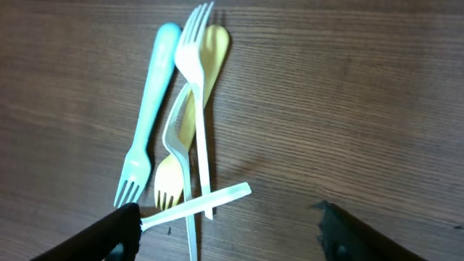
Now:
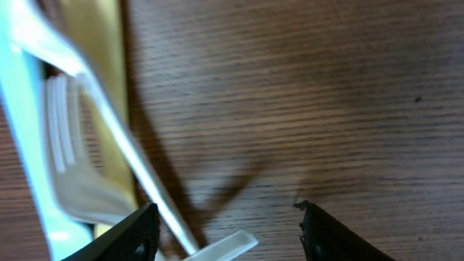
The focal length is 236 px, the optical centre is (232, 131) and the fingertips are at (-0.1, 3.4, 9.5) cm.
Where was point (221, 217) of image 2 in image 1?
[230, 183]
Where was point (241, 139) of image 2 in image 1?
[257, 142]
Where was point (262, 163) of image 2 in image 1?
[264, 158]
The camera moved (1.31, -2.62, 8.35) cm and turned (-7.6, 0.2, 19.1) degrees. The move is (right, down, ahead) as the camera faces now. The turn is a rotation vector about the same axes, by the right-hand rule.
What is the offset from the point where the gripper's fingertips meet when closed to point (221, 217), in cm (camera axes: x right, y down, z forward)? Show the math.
Match in image 1: (230, 183)
Lens distortion: small
Without the rotation = (230, 183) rotated by (7.6, -0.2, -19.1) degrees = (241, 149)
Shift in y = 149 − 217 = -68 px
Pixels from centre = 149 − 131 = 18 px
Depth = (focal length × move down − pixels from centre × move ahead) / shift = (236 × (-2.62) − 18 × 8.35) / (-68) = (-618.32 − 150.3) / (-68) = -768.62 / (-68) = 11.3 cm
Right of the camera = (x − centre x) × depth / focal length = (221 − 232) × 11.3 / 236 = -0.5 cm
Down from the camera = (y − centre y) × depth / focal length = (217 − 131) × 11.3 / 236 = 4.1 cm
From the fingertips = (right, down, depth) − fingertips = (-0.5, 4.1, 11.3) − (-0.1, 3.4, 9.5) = (-0.4, 0.7, 1.8) cm
Between the fingers? maybe
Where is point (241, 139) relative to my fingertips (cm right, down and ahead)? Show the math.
Match in image 1: (257, 142)
Lens distortion: small
Without the rotation = (257, 142) rotated by (7.6, -0.2, -19.1) degrees = (253, 103)
Shift in y = 103 − 139 = -36 px
Pixels from centre = 103 − 131 = -28 px
Depth = (focal length × move down − pixels from centre × move ahead) / shift = (236 × (-2.62) − (-28) × 8.35) / (-36) = (-618.32 − (-233.8)) / (-36) = -384.52 / (-36) = 10.7 cm
Right of the camera = (x − centre x) × depth / focal length = (241 − 232) × 10.7 / 236 = 0.4 cm
Down from the camera = (y − centre y) × depth / focal length = (139 − 131) × 10.7 / 236 = 0.4 cm
From the fingertips = (right, down, depth) − fingertips = (0.4, 0.4, 10.7) − (-0.1, 3.4, 9.5) = (0.5, -3.0, 1.2) cm
Between the fingers? no
